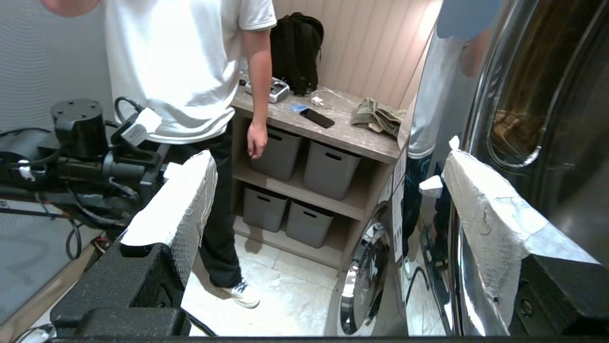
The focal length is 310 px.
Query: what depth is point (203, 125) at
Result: 89.6 centimeters.
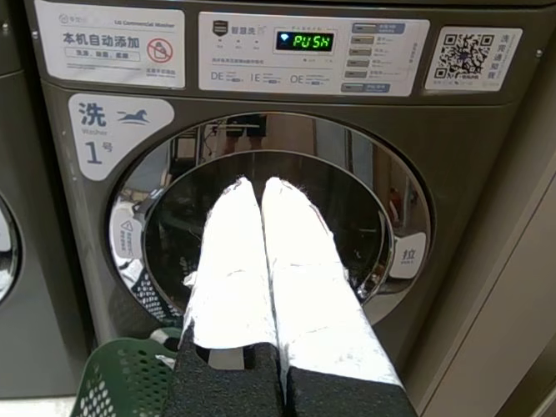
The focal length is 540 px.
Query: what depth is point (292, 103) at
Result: 73.2 centimeters.
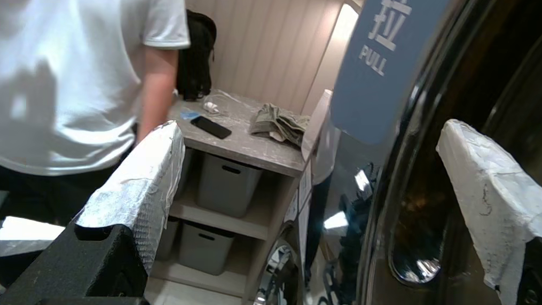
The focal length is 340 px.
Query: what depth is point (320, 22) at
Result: 148.3 centimeters.
